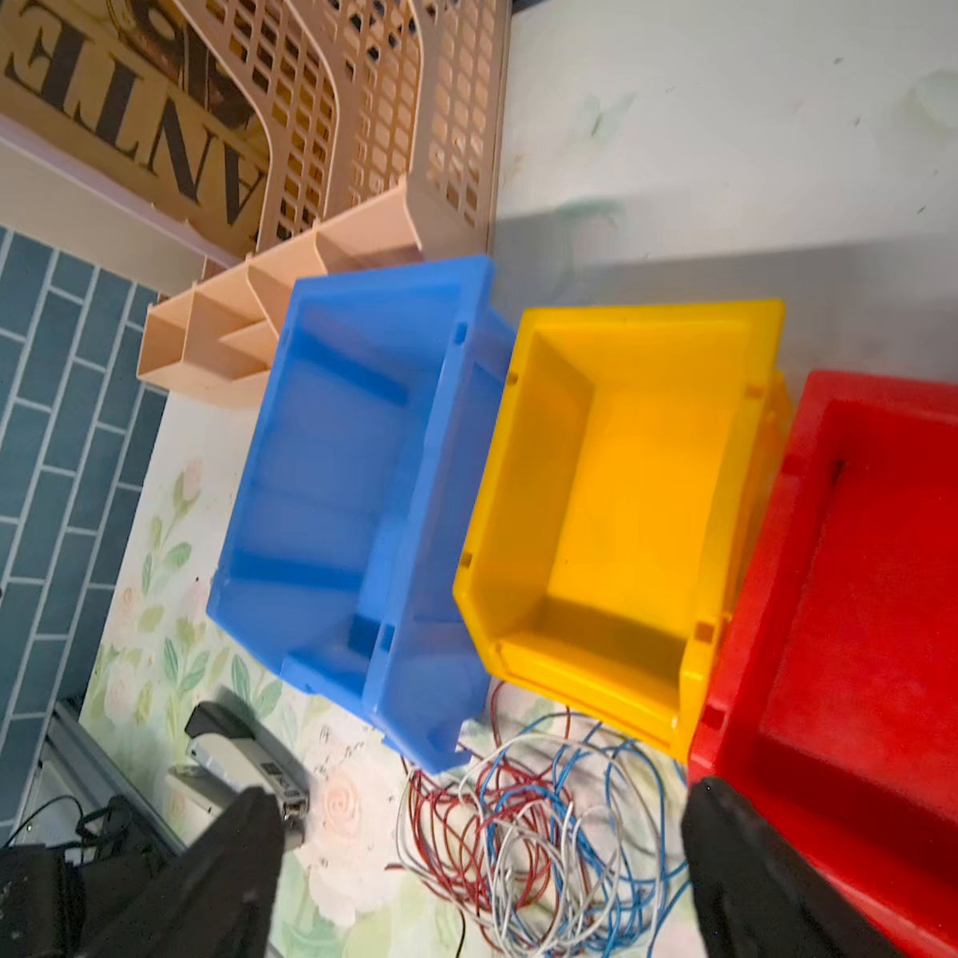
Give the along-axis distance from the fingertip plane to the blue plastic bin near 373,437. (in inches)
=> Counting only the direction the gripper points, the blue plastic bin near 373,437 is ahead of the jaw tips by 12.2 in.
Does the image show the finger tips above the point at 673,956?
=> Yes.
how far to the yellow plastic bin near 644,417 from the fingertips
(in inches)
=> Distance from the claw tips to the yellow plastic bin near 644,417 is estimated at 10.0 in.
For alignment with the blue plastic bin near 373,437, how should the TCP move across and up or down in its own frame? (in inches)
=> To line the gripper up with the blue plastic bin near 373,437 in its own frame, it should move 2.9 in left and 2.1 in down.
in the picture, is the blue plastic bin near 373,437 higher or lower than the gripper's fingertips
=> In the picture, the blue plastic bin near 373,437 appears higher than the gripper's fingertips.
